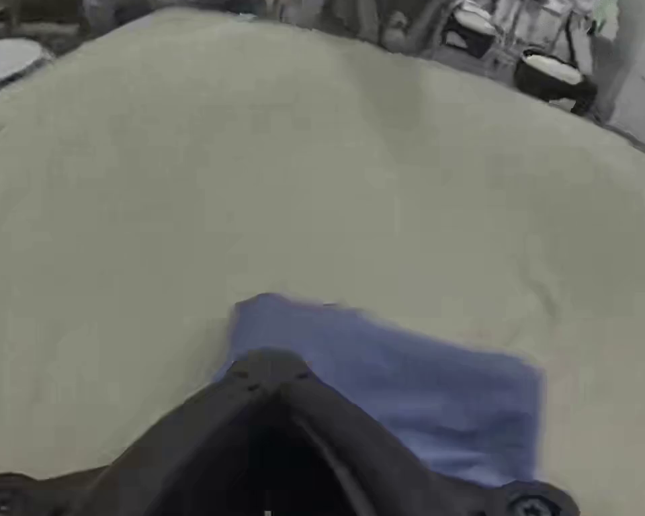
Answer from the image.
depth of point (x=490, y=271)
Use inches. 15.1
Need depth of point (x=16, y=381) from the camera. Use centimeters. 19.1
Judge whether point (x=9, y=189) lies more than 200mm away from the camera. yep
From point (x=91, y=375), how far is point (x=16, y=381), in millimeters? 54
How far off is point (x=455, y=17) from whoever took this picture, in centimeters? 295.4
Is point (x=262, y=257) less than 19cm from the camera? nope
